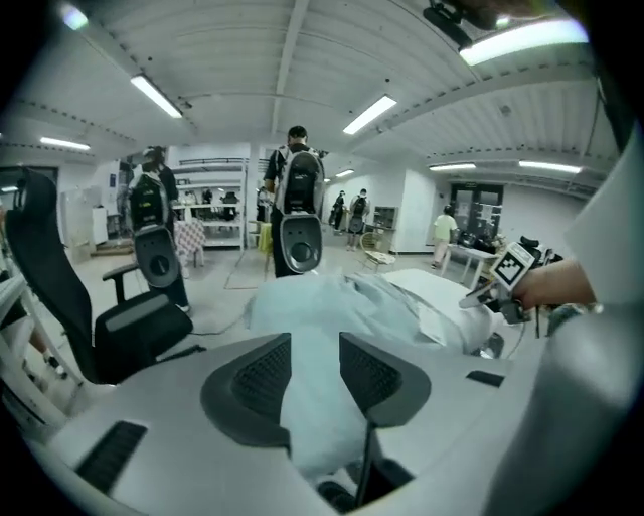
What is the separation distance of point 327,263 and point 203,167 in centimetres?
341.6

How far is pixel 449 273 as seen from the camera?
111.81 inches

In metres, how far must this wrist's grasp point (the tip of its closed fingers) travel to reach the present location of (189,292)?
2.105

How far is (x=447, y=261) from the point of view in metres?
1.802

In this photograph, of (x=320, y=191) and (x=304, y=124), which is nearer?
(x=320, y=191)

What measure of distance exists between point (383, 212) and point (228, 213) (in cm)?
461.0

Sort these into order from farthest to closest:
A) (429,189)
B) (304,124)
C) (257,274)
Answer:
(429,189), (304,124), (257,274)

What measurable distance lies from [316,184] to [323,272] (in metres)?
1.572

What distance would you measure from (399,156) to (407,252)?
9.098 ft

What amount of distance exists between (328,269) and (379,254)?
36.88 inches

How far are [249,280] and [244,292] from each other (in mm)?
312

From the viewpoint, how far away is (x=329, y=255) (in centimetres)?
335.9

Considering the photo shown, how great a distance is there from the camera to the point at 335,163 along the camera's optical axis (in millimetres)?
5415

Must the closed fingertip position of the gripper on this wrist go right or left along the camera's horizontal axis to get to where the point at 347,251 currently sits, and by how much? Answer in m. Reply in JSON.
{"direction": "right", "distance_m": 0.746}

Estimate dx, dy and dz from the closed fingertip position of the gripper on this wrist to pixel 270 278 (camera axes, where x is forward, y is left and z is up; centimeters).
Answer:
(195.4, 68.1, -23.8)

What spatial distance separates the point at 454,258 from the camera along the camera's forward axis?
158.85 inches

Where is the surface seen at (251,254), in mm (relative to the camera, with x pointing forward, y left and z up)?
(2980, 1383, 70)

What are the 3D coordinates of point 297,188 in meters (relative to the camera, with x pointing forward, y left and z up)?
(1.087, 0.158, 0.523)

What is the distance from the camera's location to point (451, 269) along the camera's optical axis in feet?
10.163

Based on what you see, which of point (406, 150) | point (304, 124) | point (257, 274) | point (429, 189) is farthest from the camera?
point (429, 189)

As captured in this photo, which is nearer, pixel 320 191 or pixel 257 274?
pixel 320 191

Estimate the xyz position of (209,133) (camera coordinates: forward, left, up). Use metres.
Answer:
(2.591, 2.639, 3.033)

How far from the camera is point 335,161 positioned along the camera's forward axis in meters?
5.251

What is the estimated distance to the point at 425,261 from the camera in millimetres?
3573

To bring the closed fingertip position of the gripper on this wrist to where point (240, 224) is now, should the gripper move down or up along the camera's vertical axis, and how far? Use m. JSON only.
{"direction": "up", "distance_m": 0.776}

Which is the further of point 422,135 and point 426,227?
point 426,227

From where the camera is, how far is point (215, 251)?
2976 mm
